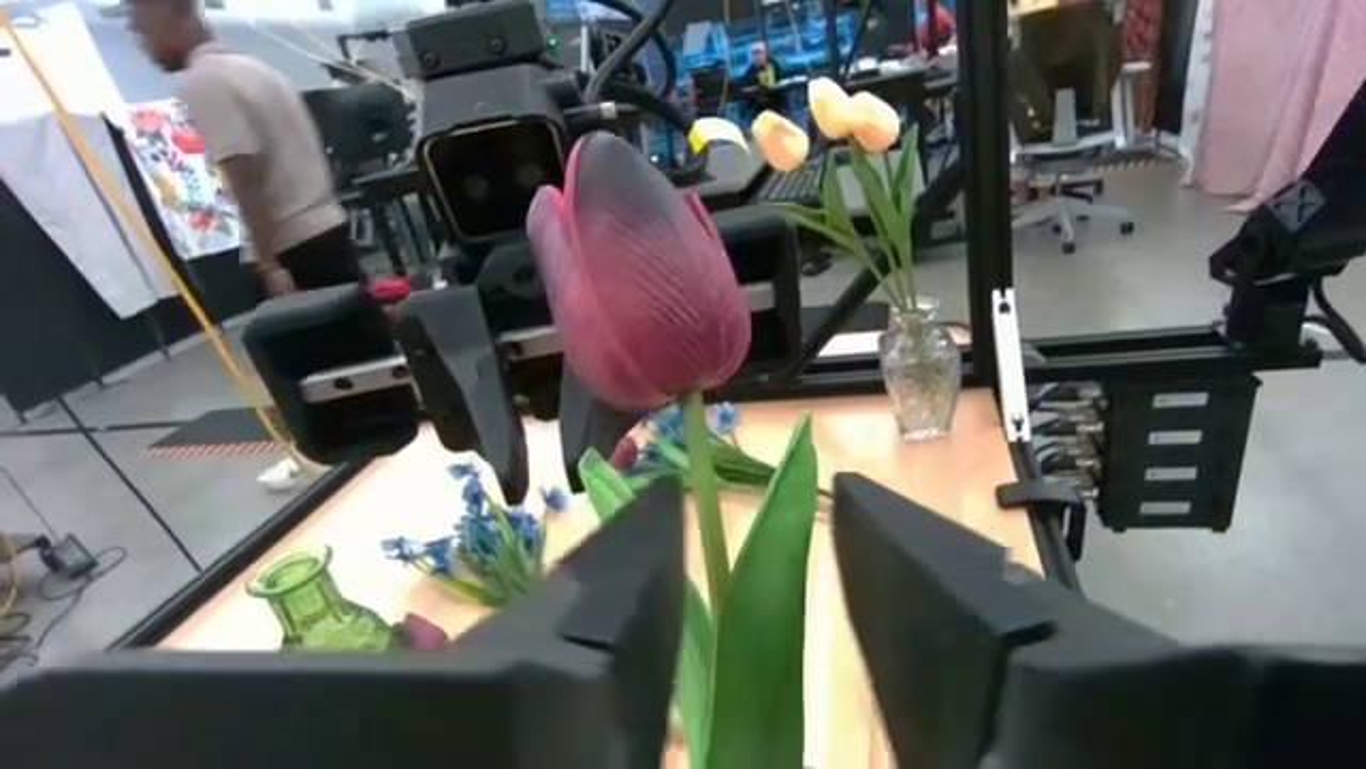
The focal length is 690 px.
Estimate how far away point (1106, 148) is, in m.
3.506
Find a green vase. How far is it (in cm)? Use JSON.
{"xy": [329, 622], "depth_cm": 43.9}
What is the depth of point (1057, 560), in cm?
50.0
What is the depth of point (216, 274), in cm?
539.5
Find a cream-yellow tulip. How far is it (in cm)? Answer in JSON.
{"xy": [780, 137], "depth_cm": 50.4}
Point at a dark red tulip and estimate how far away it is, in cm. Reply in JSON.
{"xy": [637, 276], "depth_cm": 11.0}
